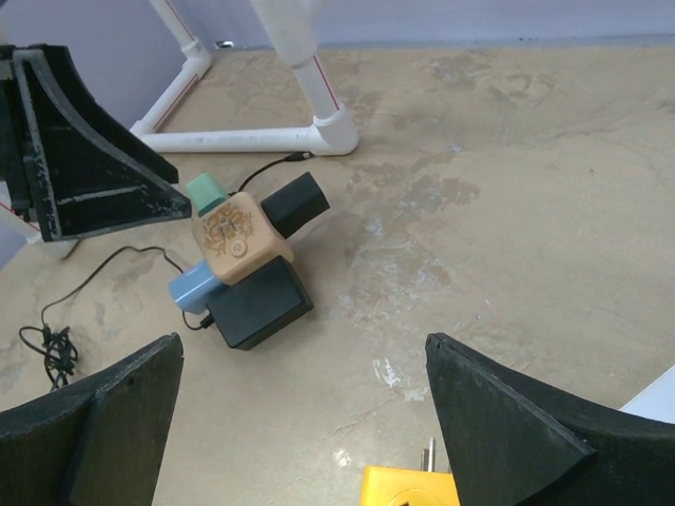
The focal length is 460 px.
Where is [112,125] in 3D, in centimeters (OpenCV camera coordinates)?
(-16.4, -9.3, 32.4)

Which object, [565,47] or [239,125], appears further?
[239,125]

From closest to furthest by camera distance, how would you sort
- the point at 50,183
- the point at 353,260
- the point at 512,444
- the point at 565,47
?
the point at 512,444
the point at 50,183
the point at 353,260
the point at 565,47

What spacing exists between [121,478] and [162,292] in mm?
391

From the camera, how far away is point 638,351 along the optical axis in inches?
10.43

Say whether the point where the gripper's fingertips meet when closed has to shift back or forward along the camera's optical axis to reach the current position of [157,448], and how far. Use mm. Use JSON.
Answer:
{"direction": "back", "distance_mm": 30}

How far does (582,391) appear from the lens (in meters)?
0.26

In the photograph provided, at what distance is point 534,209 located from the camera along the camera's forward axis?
13.62 inches

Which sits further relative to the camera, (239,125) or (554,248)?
(239,125)

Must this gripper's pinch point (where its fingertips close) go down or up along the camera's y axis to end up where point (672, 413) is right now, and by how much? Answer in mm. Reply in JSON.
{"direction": "down", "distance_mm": 46}

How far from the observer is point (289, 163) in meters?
0.50

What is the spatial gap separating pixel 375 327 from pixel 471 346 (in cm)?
7.0

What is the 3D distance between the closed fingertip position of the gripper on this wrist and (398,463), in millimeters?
172

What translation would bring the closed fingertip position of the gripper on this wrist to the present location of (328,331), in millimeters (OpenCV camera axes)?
(3, 33, 207)

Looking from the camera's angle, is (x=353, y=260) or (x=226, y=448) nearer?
(x=226, y=448)

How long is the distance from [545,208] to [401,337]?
0.466 feet

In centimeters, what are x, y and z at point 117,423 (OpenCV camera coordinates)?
(-4.7, 3.6, 9.3)

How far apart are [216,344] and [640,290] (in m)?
0.31

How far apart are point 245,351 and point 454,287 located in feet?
0.57

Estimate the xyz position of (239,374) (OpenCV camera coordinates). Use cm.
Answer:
(-7.9, 9.8, 36.4)

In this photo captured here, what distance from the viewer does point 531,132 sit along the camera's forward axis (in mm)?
390

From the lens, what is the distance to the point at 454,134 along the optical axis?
426mm

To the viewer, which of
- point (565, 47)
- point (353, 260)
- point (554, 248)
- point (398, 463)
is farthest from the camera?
point (565, 47)

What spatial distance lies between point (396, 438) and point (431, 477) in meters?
0.08

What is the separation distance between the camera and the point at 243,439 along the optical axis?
32.9 centimetres

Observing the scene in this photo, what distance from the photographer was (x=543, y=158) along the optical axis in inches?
14.55

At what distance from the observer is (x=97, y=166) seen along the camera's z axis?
25.3cm
